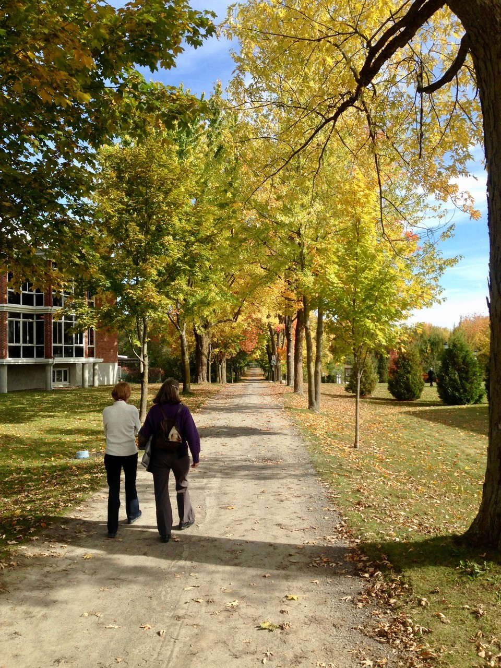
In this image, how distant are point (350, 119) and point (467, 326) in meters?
72.0

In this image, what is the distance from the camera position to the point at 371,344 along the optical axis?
42.4 feet

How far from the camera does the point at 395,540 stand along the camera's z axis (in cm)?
575

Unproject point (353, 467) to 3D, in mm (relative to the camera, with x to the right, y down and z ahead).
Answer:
(2148, 2803, 10375)

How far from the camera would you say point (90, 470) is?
9703 millimetres

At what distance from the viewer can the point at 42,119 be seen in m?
8.35

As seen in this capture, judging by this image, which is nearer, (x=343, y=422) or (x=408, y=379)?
(x=343, y=422)

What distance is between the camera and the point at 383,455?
12875 mm

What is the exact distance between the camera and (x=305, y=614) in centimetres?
424

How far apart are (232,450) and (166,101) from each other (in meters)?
7.58

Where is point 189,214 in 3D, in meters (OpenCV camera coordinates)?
(-2.03, -4.01, 16.58)

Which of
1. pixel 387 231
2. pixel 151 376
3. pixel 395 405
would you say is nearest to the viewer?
pixel 387 231

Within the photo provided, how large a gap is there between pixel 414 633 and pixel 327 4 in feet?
25.8

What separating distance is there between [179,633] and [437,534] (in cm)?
333

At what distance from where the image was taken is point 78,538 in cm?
598

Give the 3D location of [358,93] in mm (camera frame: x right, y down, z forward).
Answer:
(1489, -3312, 6812)

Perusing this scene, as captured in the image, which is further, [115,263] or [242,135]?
[115,263]

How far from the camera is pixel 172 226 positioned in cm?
1506

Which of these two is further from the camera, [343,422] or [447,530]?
[343,422]

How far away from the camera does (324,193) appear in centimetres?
1648

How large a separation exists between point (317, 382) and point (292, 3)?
1452cm

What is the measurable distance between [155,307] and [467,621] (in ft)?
38.8

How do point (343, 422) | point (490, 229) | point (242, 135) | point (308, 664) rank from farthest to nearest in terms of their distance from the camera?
point (343, 422) → point (242, 135) → point (490, 229) → point (308, 664)
